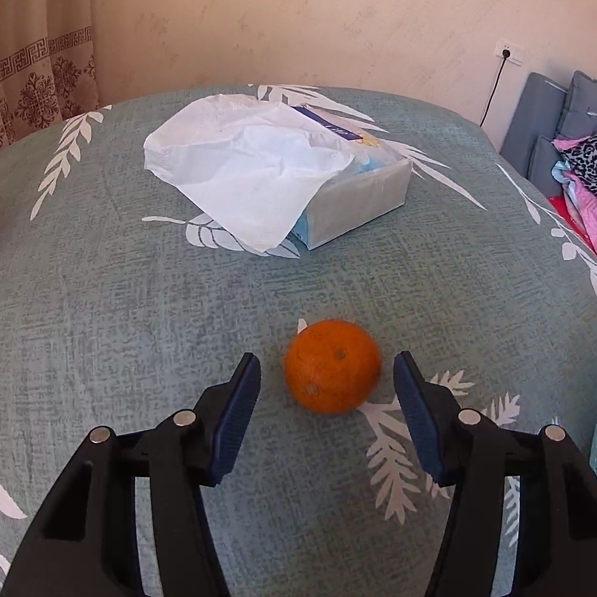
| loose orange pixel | column 332, row 365 |
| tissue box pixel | column 359, row 201 |
